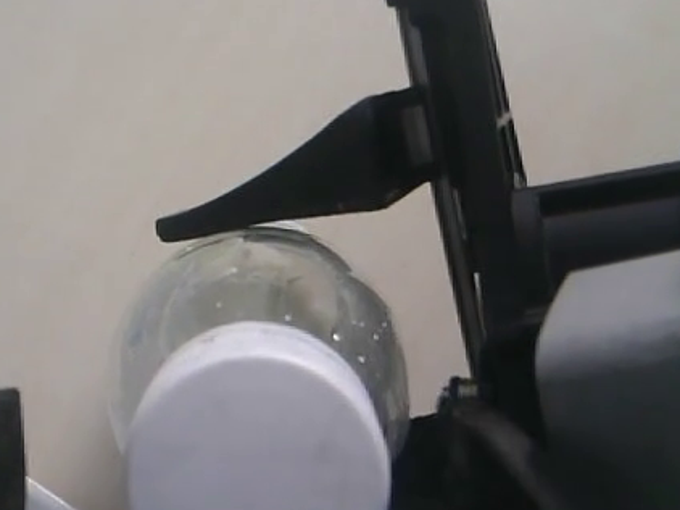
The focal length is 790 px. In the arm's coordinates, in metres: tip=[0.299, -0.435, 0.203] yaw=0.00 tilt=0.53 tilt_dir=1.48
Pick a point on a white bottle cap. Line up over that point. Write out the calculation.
White bottle cap: pixel (258, 464)
Spot straight below the gripper: (238, 452)
Offset right in the image: about 0.003 m
Offset up in the image: about -0.001 m
Image right, in the arm's axes = (cos(yaw), sin(yaw)) = (cos(0.00), sin(0.00)) = (1.000, 0.000)
Image up, in the arm's axes = (-sin(yaw), cos(yaw)) = (0.000, 1.000)
Move = offset right * image right + offset up * image up = 0.003 * (1.000, 0.000) + (-0.001) * (0.000, 1.000) = (0.003, -0.001) m
New position = tip + move = (0.299, -0.435) + (0.003, -0.001) = (0.302, -0.436) m
Distance to move = sqrt(0.003^2 + (-0.001)^2) = 0.003 m
Lined up before the move (within 0.02 m)? 0.003 < 0.02, so yes
